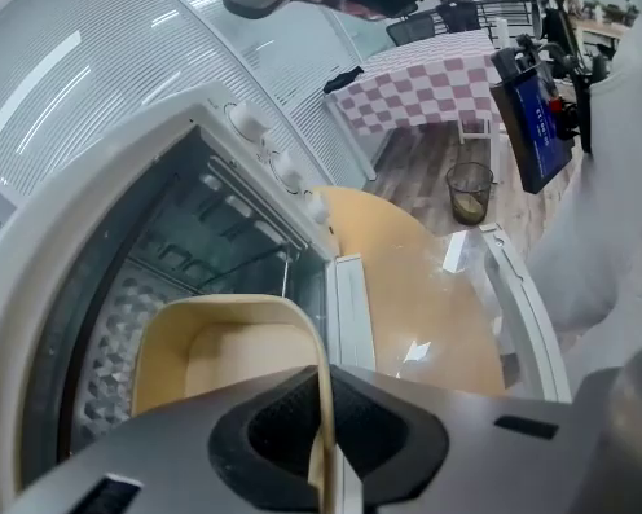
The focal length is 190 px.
Give me the depth of the microwave near 145,280. [centimeters] Reply in plain English.
=> The distance from the camera to the microwave near 145,280 is 24.2 centimeters.
Depth to the table near 416,354, please. [centimeters] Reply in plain English.
=> The range from the camera to the table near 416,354 is 17.7 centimeters.
Could you tell me how far apart the spot at 449,211 and the spot at 379,131 really are, in centimeters? Reply in plain English.
=> The spot at 449,211 and the spot at 379,131 sit about 72.9 centimeters from each other.
What distance is the spot at 420,350 from the camera at, in centimeters? Reply in plain English.
=> The distance between the lens and the spot at 420,350 is 17.8 centimeters.
If I'm looking through this camera, how far away is the spot at 449,211, in centimeters? Reply in plain English.
=> The distance from the camera to the spot at 449,211 comes out to 116.8 centimeters.
delta depth the spot at 379,131 vs the spot at 211,379, in centimeters? Reply in plain English.
=> The front-to-back separation from the spot at 211,379 back to the spot at 379,131 is 109.1 centimeters.
